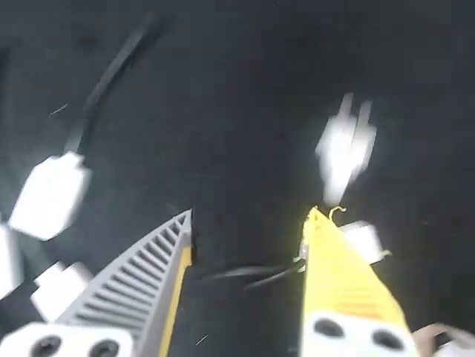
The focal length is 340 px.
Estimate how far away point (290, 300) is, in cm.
26.7
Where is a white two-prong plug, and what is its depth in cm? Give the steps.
Position in the image: (342, 149)
Opposite edges: (323, 198), (366, 101)
Size in pixels = √((366 − 323)² + (198 − 101)²) = 106 px
Real size ≈ 8.4 cm
Depth = focal length × real size ÷ size in pixels = 340 × 8.4 ÷ 106 = 26.9 cm
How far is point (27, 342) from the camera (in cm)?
6.7
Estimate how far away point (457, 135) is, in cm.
27.4
